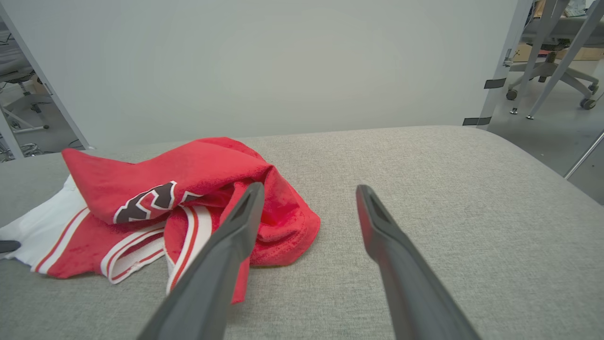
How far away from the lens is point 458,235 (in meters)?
0.210

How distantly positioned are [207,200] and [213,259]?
0.148m

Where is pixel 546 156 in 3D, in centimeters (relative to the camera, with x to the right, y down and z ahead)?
(110.2, -5.8, 99.6)

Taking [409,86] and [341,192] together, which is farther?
[409,86]

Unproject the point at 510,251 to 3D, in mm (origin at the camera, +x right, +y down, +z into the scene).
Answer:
(181, 71, 194)

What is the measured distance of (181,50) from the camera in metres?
0.545

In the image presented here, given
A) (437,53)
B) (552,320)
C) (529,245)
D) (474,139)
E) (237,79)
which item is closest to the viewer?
(552,320)

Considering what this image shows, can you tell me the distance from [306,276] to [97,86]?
785 mm

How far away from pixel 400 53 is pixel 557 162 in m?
1.023

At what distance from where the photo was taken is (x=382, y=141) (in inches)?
14.69

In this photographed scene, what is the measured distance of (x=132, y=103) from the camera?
2.102 feet

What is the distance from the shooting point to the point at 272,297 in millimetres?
175

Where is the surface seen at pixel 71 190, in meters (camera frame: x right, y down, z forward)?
(-0.318, 0.029, 0.305)

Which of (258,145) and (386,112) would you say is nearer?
(258,145)

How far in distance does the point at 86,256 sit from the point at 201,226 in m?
0.116

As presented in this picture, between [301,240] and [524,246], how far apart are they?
0.199m

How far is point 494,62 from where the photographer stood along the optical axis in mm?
499

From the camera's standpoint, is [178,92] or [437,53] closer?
[437,53]

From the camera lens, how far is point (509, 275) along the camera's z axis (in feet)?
0.581

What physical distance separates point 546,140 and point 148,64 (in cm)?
169.3

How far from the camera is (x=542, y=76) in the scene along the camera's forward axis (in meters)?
1.589

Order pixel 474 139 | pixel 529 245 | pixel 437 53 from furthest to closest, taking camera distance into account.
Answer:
1. pixel 437 53
2. pixel 474 139
3. pixel 529 245

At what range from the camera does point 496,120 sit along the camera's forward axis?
1.309 meters
